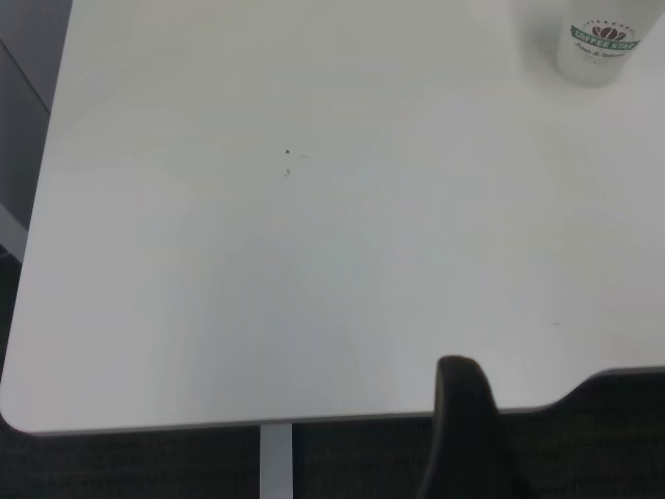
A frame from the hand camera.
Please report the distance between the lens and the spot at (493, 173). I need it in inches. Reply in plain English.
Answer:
From where the picture was taken, the spot at (493, 173) is about 21.9 inches away.
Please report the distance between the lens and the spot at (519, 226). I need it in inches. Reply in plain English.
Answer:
From where the picture was taken, the spot at (519, 226) is about 21.0 inches away.
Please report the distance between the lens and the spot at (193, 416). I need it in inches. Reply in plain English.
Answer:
From where the picture was taken, the spot at (193, 416) is about 18.8 inches away.
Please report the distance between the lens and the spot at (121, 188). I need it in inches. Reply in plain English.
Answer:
From where the picture was taken, the spot at (121, 188) is about 22.2 inches away.
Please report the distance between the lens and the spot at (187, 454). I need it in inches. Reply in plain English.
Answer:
From where the picture was taken, the spot at (187, 454) is about 47.8 inches away.
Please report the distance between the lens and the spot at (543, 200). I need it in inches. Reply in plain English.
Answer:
From where the picture was taken, the spot at (543, 200) is about 21.4 inches away.
